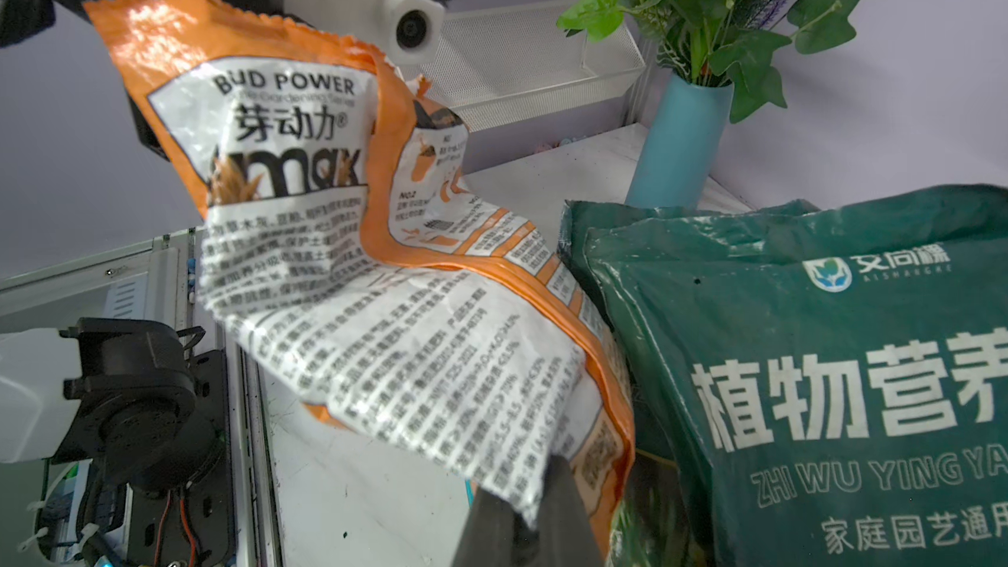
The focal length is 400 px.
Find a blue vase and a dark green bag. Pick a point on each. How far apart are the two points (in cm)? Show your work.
Blue vase: pixel (680, 149), depth ≈ 47.9 cm
Dark green bag: pixel (861, 352), depth ≈ 16.1 cm
Difference across the image ≈ 16.3 cm
Depth difference = 47.9 - 16.1 = 31.8 cm
Distance = sqrt(difference across the image^2 + depth difference^2) = sqrt(16.3^2 + 31.8^2) = 35.7 cm
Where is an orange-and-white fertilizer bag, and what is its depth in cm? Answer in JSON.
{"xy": [396, 295], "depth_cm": 9.4}
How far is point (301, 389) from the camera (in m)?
0.073
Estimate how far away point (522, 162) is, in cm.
70.0
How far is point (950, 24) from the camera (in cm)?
39.4
